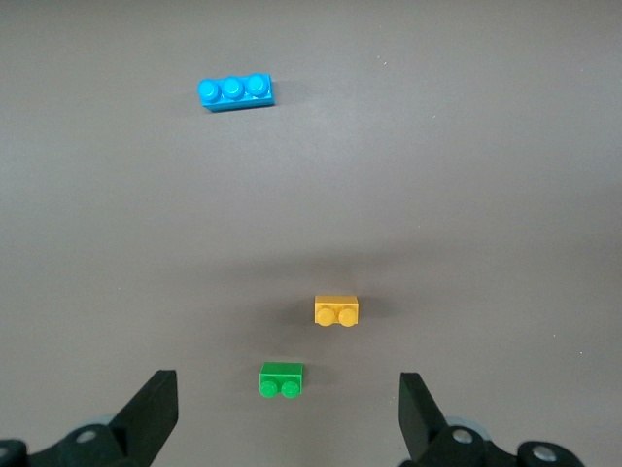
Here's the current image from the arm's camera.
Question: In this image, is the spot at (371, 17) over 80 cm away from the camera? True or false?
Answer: false

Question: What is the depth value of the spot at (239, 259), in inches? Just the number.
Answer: 22.3

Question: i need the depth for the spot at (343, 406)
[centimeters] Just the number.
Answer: 60.6

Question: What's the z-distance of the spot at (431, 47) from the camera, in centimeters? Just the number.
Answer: 51.2

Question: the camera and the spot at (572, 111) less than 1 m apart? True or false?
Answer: true

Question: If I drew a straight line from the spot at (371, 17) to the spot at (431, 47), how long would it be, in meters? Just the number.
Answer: 0.090

